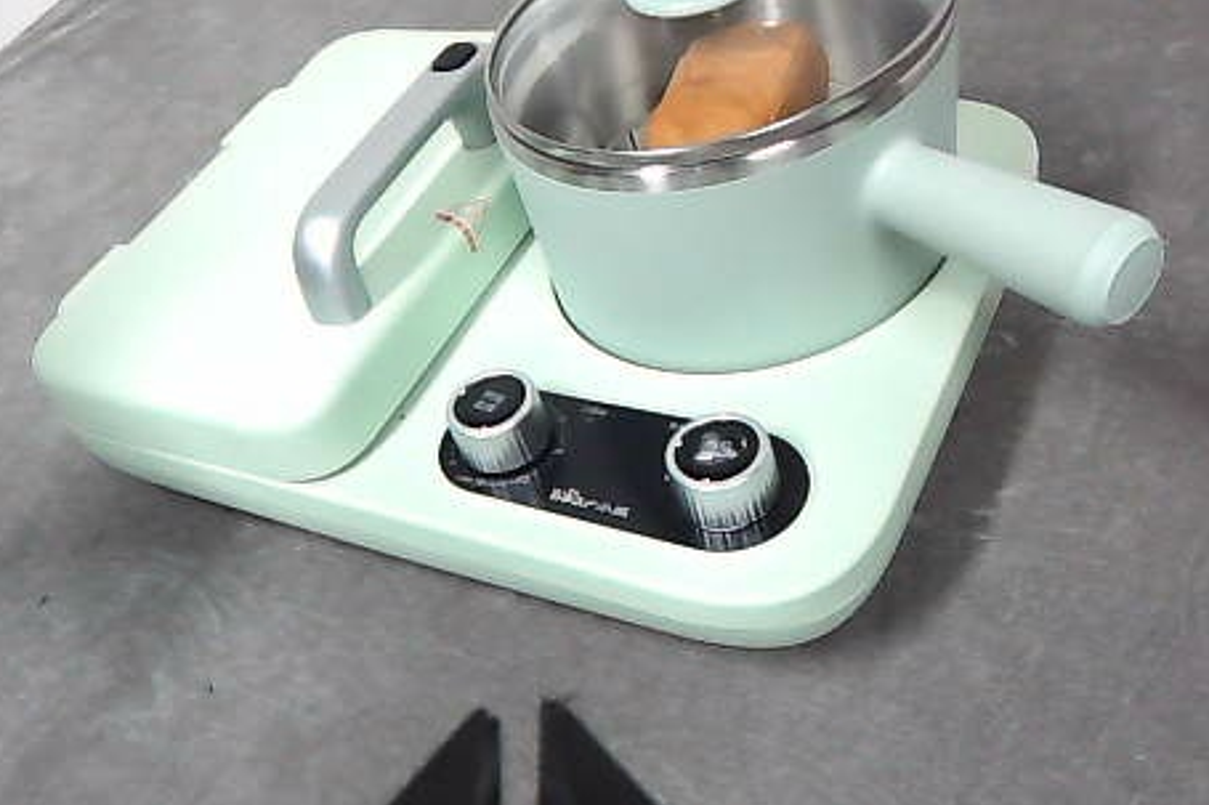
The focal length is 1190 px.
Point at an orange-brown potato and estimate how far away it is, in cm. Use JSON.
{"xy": [742, 78], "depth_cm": 38.4}
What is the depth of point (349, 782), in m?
0.415
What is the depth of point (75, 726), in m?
0.469
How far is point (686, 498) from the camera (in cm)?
36.8
